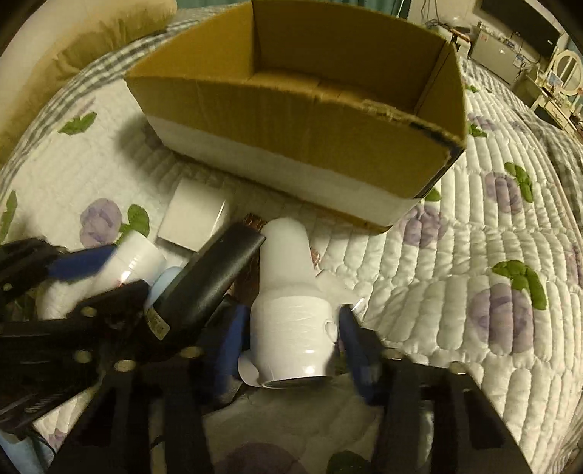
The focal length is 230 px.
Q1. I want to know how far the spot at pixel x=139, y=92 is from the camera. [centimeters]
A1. 11.7 cm

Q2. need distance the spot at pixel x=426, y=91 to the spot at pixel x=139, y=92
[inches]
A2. 10.4 in

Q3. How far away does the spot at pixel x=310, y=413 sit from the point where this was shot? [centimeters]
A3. 8.2 cm

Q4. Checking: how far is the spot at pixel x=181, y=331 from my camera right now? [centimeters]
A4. 11.0 cm

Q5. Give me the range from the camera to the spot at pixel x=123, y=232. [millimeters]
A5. 159 mm

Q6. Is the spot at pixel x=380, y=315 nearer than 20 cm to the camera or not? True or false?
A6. true

